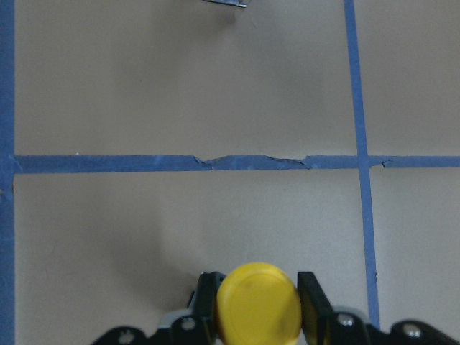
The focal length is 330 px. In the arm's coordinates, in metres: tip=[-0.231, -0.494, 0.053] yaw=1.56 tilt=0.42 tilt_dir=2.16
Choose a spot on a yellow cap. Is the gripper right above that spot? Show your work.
Yellow cap: pixel (257, 296)
Going straight down, the gripper lands at: (256, 295)
Gap right in the picture ~ -0.008 m
Gap up in the picture ~ 0.004 m
Picture right, in the arm's axes = (cos(yaw), sin(yaw)) = (cos(1.56), sin(1.56)) = (0.011, 1.000)
Picture up, in the arm's axes = (-sin(yaw), cos(yaw)) = (-1.000, 0.011)
Move = gap right * picture right + gap up * picture up = -0.008 * (0.011, 1.000) + 0.004 * (-1.000, 0.011) = (-0.004, -0.008) m
Goal = tip + move = (-0.231, -0.494) + (-0.004, -0.008) = (-0.235, -0.502) m
Length of the move = sqrt((-0.004)**2 + (-0.008)**2) = 0.009 m
Lined up (within 0.02 m)? 0.009 < 0.02, so yes
